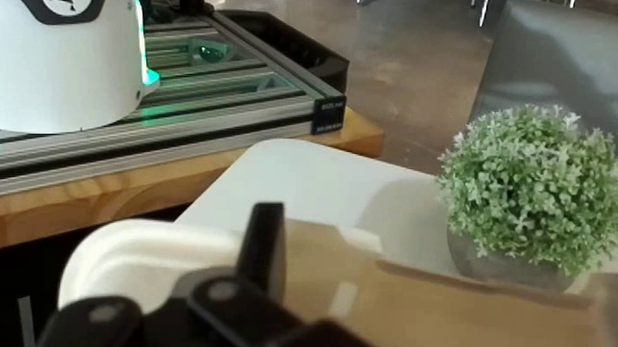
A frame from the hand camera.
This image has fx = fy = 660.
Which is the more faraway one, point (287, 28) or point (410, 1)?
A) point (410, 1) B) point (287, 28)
A
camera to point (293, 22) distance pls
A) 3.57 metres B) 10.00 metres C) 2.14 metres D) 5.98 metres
A
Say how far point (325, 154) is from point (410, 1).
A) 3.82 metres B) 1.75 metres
A
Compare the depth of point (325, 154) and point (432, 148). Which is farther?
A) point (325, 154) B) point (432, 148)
B
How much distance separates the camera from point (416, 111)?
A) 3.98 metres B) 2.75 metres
B
